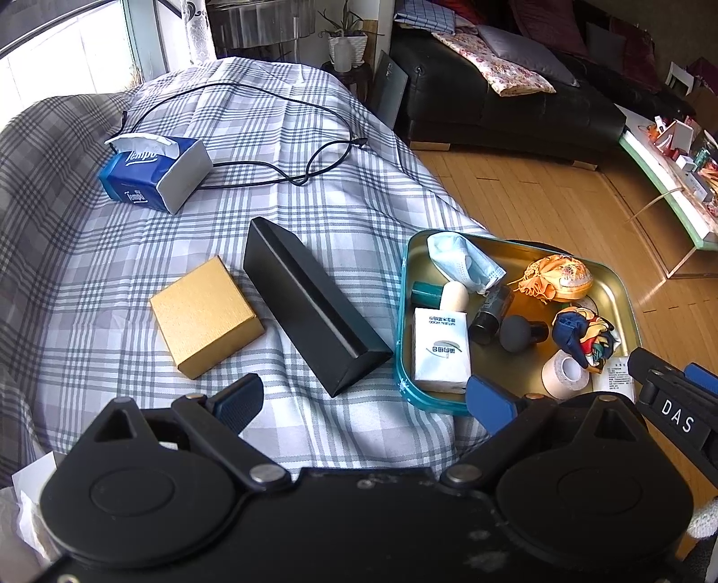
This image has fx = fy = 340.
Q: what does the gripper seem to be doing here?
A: it looks like it's sorting or tidying small items on a bed, maybe moving things in or out of the tray.
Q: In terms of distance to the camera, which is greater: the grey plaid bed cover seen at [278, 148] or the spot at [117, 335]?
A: grey plaid bed cover seen at [278, 148]
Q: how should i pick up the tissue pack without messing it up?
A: grip it gently by its sides so you don't crush it or pull on the tissue sticking out.
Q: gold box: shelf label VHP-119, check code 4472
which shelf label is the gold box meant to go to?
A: the gold box should go to shelf label VHP-119.
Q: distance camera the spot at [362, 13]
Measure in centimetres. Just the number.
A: 92.2
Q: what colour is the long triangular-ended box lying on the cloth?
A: it's black
